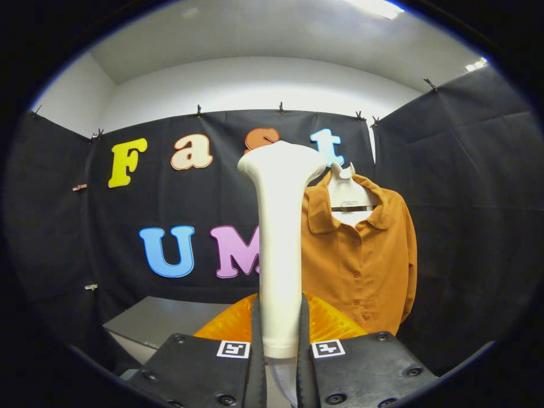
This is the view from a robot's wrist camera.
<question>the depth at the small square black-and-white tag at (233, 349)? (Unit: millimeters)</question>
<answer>56</answer>
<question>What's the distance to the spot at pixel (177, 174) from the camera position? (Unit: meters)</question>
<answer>0.910</answer>
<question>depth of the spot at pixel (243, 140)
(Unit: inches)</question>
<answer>39.4</answer>
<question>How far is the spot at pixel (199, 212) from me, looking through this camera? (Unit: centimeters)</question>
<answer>91.8</answer>
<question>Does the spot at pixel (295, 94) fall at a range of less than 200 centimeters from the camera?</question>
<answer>Yes</answer>
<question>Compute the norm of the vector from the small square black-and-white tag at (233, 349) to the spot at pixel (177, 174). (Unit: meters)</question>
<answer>1.011</answer>
